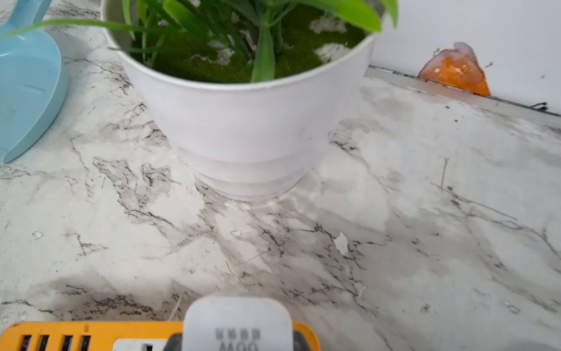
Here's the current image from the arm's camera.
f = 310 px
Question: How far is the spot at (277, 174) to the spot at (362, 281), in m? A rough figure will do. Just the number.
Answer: 0.08

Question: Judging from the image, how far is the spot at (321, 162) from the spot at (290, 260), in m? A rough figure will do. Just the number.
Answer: 0.07

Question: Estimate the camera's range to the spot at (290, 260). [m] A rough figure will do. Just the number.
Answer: 0.19

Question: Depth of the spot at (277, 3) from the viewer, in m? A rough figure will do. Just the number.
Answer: 0.12

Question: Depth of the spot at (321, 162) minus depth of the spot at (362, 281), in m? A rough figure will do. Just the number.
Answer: 0.04

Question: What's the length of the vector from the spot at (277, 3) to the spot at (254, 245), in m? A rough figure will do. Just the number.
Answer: 0.13

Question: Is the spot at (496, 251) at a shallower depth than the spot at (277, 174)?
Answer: No

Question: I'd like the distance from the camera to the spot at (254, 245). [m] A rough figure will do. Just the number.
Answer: 0.19

